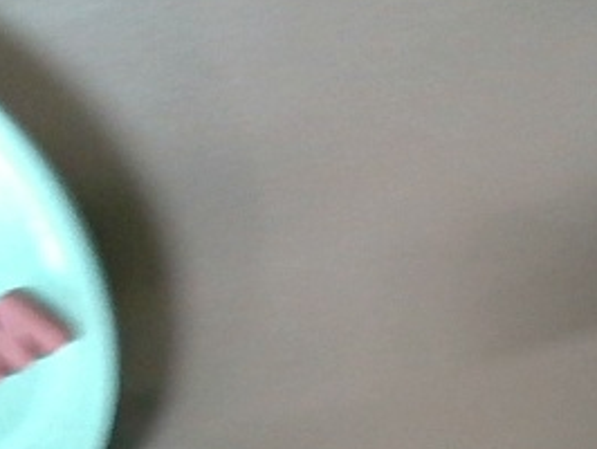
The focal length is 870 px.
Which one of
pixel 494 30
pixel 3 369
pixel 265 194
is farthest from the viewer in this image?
pixel 3 369

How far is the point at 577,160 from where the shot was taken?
0.24 m

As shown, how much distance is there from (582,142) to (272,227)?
0.09 m

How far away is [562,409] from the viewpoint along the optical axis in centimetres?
26.7

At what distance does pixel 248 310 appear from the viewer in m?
0.28

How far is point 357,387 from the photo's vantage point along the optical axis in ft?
0.91

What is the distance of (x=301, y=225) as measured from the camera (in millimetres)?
265

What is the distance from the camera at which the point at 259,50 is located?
0.825ft

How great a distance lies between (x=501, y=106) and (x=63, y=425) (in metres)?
0.17

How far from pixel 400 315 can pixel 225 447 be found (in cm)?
7.8

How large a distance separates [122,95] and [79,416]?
4.05 inches

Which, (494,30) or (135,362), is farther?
(135,362)

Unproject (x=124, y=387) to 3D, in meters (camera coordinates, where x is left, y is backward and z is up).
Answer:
(0.058, -0.293, -0.055)

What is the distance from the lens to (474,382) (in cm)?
27.0

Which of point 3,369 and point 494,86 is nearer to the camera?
point 494,86

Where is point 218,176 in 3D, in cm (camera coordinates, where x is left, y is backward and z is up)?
(2.4, -26.5, 1.4)

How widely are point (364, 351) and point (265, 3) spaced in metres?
0.11

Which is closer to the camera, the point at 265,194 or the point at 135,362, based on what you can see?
the point at 265,194

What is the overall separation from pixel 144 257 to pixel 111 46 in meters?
0.06

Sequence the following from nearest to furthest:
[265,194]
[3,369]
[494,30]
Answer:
[494,30] < [265,194] < [3,369]

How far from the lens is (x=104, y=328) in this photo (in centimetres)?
25.8

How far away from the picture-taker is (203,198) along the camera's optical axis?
0.27m

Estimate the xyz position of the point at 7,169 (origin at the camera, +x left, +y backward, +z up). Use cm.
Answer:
(8.7, -26.7, 1.6)
